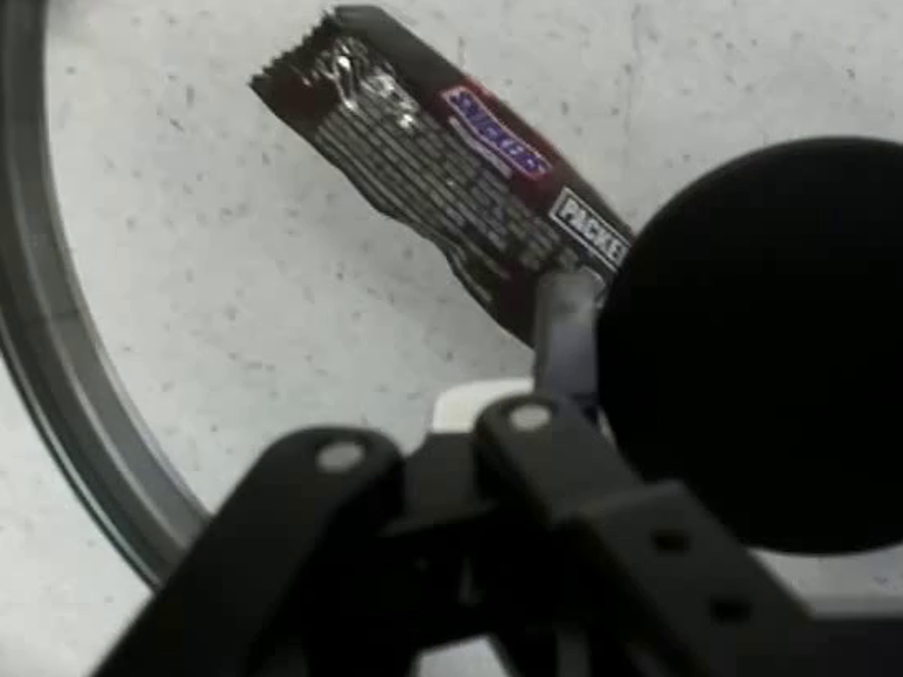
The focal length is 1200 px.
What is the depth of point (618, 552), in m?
0.091
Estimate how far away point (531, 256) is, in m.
0.285
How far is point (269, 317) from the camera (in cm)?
32.6
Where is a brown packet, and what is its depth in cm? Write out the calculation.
Location: (450, 165)
Edges: (394, 218), (502, 102)
Apparent size = sqrt((502 - 394)^2 + (218 - 102)^2) = 158 px
Real size: about 3.8 cm
Distance from the camera = focal length * real size / apparent size = 1200 * 3.8 / 158 = 28.9 cm
